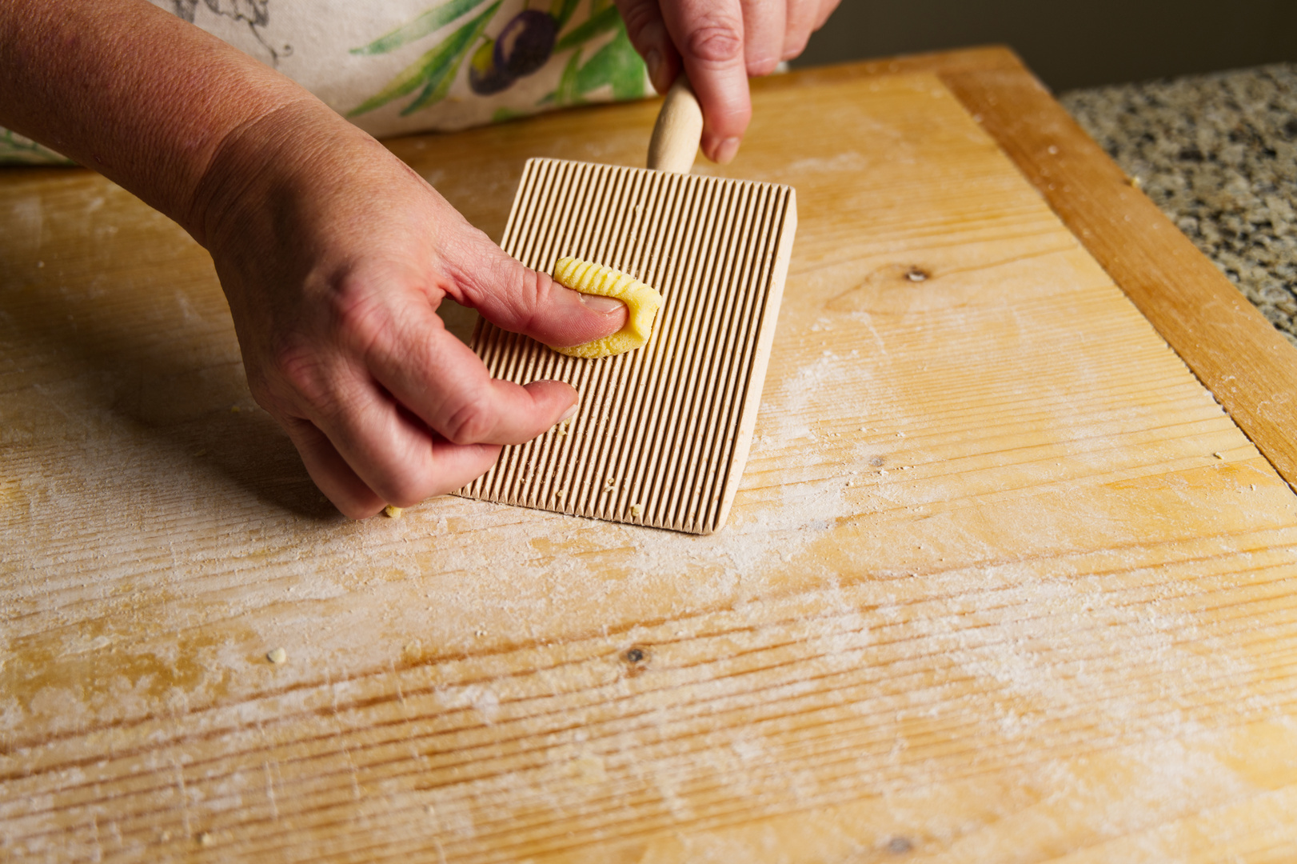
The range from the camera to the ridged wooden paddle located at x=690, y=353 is 350 mm.
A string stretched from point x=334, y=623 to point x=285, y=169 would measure 119 mm.
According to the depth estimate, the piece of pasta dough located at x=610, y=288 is 342 mm from the camera.
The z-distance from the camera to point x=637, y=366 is 351 mm.
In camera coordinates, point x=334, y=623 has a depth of 322 mm.
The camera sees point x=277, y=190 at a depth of 328 mm.
